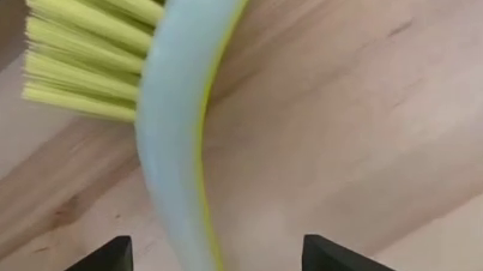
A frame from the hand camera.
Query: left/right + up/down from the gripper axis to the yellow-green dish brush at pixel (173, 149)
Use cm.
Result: 1.3 to the left, 3.1 up
